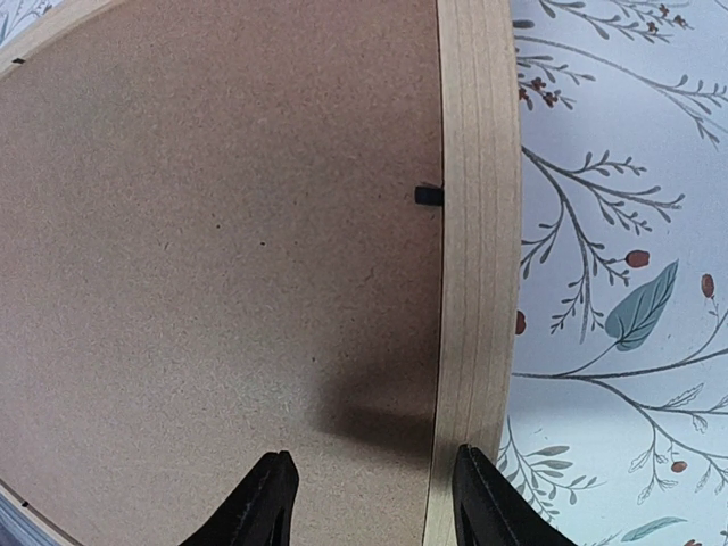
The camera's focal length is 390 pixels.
lateral correction for the backing board seen at column 228, row 228	left
the rail seen at column 472, row 228 lateral position vs fingertips	0.9 in to the right
depth at the rail seen at column 472, row 228	3.5 in
gripper-frame vertical shift to the backing board seen at column 228, row 228	2.1 in up
